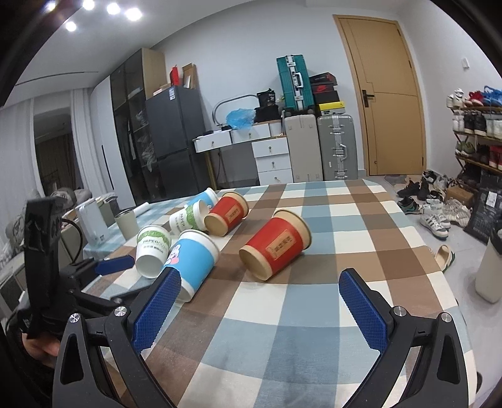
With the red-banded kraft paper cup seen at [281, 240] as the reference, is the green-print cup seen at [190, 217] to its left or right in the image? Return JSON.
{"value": "left"}
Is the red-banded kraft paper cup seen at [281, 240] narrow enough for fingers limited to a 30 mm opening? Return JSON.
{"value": false}
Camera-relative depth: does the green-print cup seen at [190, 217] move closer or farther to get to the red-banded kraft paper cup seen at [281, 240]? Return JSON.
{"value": "closer"}
